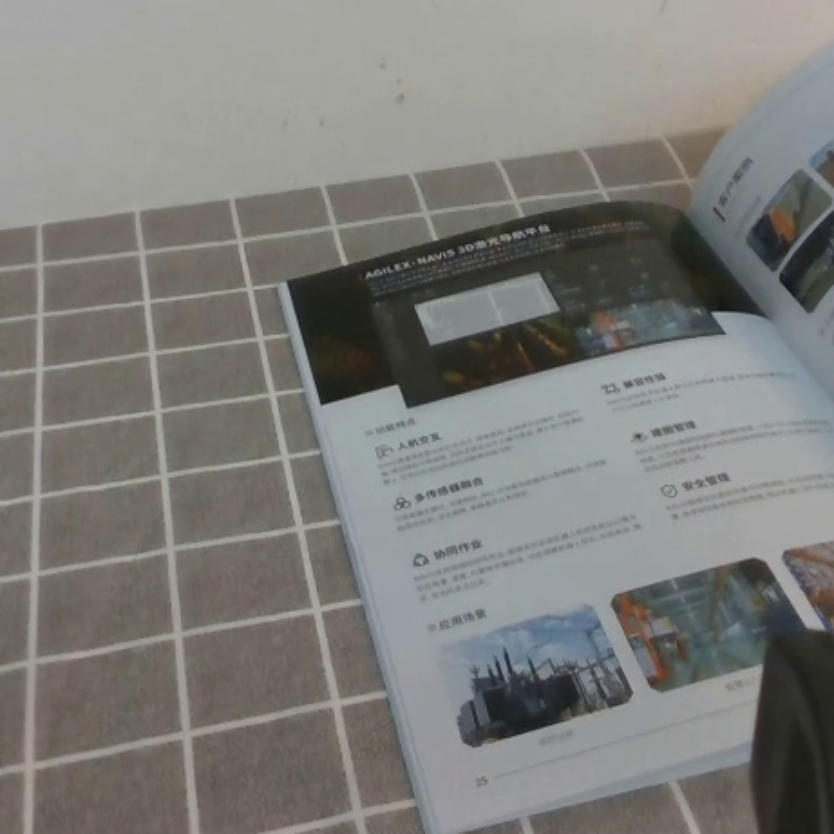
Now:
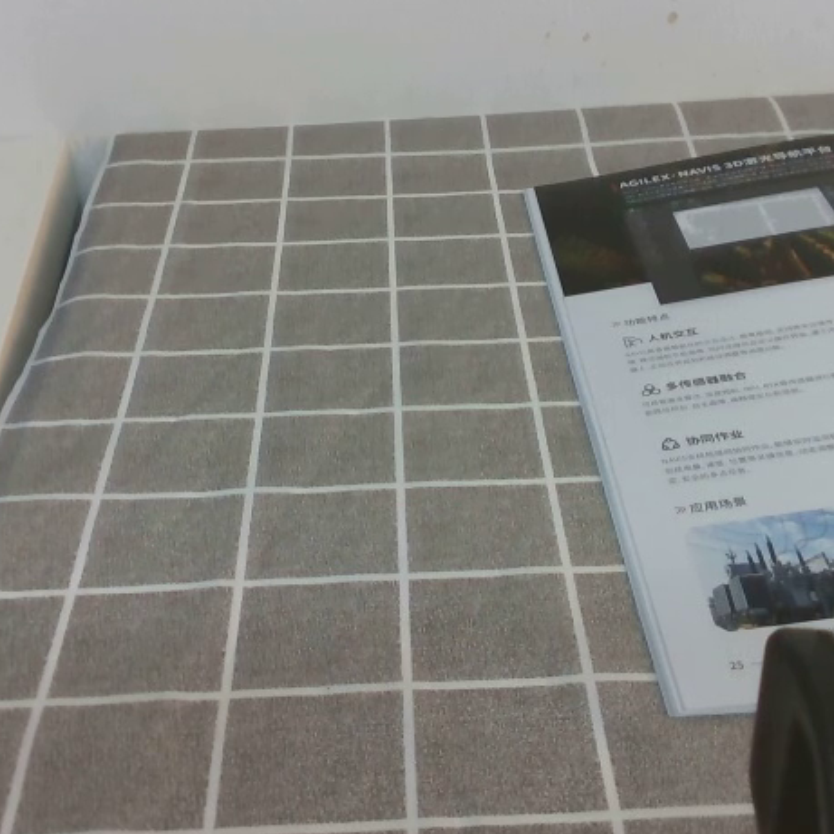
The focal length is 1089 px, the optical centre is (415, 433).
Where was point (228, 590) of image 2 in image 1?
[20, 776]
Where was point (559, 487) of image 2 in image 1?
[325, 616]
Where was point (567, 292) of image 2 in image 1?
[323, 400]
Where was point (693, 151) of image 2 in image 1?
[432, 228]
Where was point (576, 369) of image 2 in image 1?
[334, 485]
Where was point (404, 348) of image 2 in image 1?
[173, 479]
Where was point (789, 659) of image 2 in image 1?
on the gripper
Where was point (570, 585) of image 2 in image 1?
[339, 719]
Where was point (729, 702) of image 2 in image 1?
[478, 818]
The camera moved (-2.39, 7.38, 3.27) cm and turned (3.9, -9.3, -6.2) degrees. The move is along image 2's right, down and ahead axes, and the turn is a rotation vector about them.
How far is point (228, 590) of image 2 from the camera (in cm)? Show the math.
Match in image 1: (20, 776)
Lens distortion: small
Corrected for the turn = (20, 776) rotated by (-3.9, 9.3, 6.2) degrees = (167, 806)
Disparity in y = 806 - 590 = 216 px
Pixels from centre = 806 - 433 = 373 px
Depth = (focal length * move down - pixels from centre * move ahead) / disparity = (1089 * 7.38 - 373 * 3.27) / 216 = (8036.82 - 1219.71) / 216 = 6817.11 / 216 = 31.6 cm
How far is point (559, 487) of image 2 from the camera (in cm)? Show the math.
Match in image 1: (325, 616)
Lens distortion: small
Corrected for the turn = (325, 616) rotated by (-3.9, 9.3, 6.2) degrees = (478, 691)
Disparity in y = 691 - 487 = 204 px
Pixels from centre = 691 - 433 = 258 px
Depth = (focal length * move down - pixels from centre * move ahead) / disparity = (1089 * 7.38 - 258 * 3.27) / 204 = (8036.82 - 843.66) / 204 = 7193.16 / 204 = 35.3 cm
